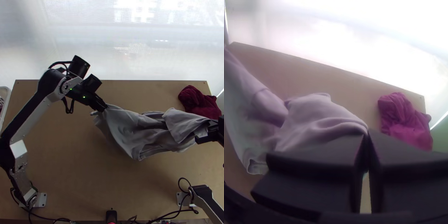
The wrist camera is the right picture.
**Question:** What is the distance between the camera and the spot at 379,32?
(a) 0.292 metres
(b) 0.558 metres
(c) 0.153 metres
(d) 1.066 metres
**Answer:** b

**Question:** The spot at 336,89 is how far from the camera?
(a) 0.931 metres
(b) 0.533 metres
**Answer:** b

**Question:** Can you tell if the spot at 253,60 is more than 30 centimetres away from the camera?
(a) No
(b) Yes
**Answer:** b

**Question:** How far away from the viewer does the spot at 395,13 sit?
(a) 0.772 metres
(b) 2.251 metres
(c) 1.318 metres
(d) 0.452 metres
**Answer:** d

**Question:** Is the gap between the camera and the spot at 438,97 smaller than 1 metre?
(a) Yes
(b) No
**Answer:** a

